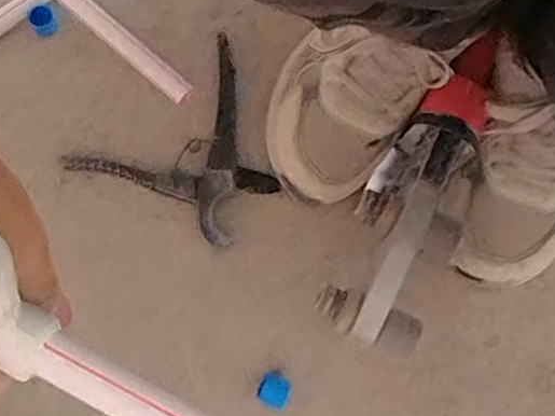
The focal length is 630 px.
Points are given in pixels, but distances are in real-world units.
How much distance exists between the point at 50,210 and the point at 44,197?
1.3 centimetres

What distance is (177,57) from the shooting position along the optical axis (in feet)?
1.865

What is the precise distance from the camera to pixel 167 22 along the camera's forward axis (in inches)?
22.76

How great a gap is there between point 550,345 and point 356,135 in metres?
0.236

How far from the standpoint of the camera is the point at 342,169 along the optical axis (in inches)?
20.52

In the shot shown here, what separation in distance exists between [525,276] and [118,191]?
341 millimetres

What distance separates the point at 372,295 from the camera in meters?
0.460

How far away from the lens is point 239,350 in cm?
53.1

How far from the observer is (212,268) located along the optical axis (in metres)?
0.546

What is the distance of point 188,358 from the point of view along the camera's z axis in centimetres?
52.3

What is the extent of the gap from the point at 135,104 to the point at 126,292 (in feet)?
0.555

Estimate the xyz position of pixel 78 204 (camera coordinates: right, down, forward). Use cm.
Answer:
(-17.7, -0.4, 53.7)

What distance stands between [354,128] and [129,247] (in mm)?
213

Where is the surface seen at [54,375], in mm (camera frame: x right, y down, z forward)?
(-97, 71, 268)

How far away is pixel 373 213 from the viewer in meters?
0.490

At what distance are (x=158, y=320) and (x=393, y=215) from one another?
209 mm

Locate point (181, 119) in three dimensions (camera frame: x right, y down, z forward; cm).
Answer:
(-8.8, -8.1, 55.6)

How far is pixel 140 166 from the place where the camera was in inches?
21.28
